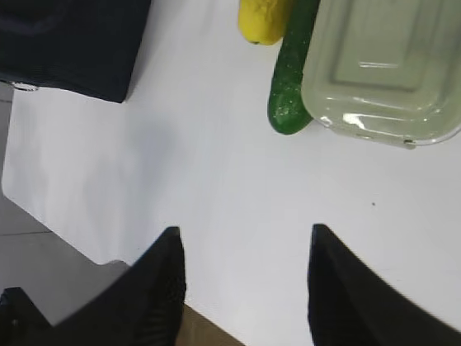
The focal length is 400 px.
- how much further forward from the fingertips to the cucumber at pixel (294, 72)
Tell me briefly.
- It's 19 centimetres.
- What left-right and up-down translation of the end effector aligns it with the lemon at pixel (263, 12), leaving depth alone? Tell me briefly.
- About 2 centimetres right and 5 centimetres up.
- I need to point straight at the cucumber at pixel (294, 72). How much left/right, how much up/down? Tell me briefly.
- It needs 4 centimetres right and 2 centimetres up.
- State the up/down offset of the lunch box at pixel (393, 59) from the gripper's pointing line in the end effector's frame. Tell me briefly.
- A correction of 4 centimetres up.
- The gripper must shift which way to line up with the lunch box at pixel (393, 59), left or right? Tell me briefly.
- Right, as far as I can tell.
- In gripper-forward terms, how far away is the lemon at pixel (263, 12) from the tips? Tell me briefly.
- 23 centimetres forward.
